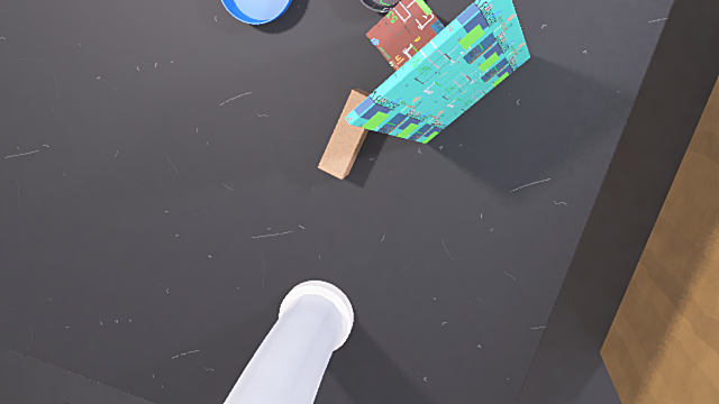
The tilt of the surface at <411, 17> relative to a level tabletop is 0 deg.
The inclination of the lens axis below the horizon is 72 deg.
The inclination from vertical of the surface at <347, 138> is 90 deg.
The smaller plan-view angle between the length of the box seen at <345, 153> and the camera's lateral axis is 65 deg.
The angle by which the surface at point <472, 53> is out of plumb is 14 deg.
